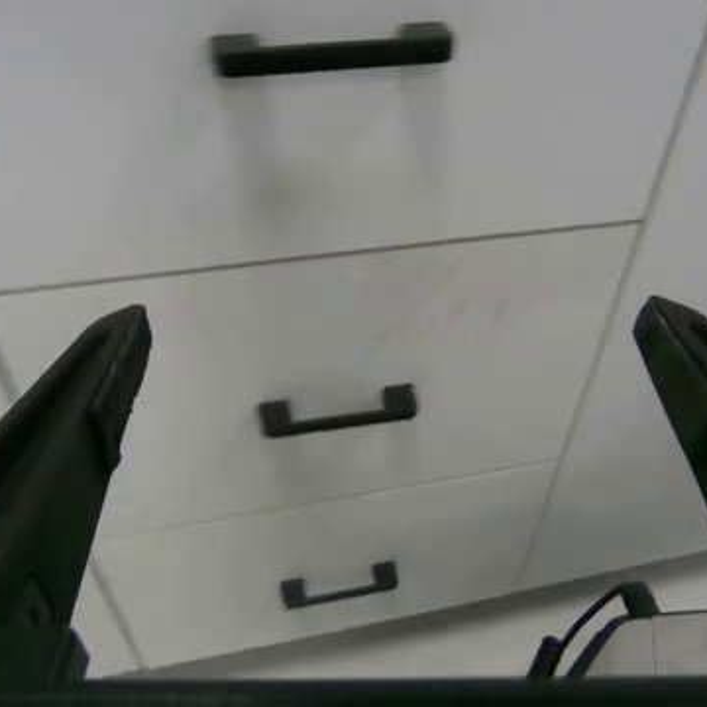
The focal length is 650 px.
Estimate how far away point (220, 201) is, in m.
0.321
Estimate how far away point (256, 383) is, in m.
0.405
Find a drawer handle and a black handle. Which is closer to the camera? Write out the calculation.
Drawer handle: pixel (381, 586), depth ≈ 59.7 cm
Black handle: pixel (421, 46), depth ≈ 27.9 cm
Comparison: 27.9 < 59.7
Closer to the camera: black handle
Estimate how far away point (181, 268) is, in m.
0.341
